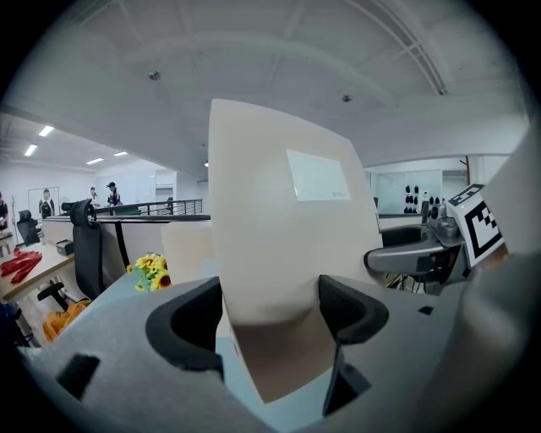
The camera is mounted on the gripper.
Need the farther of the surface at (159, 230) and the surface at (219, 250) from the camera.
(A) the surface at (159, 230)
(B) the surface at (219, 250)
(A)
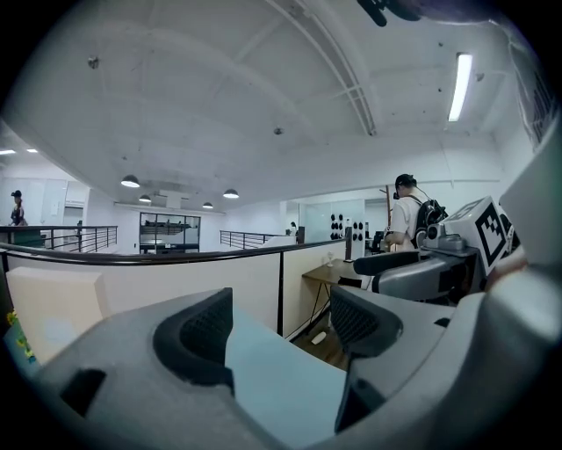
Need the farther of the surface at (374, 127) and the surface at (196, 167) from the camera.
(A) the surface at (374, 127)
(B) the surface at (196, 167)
(B)
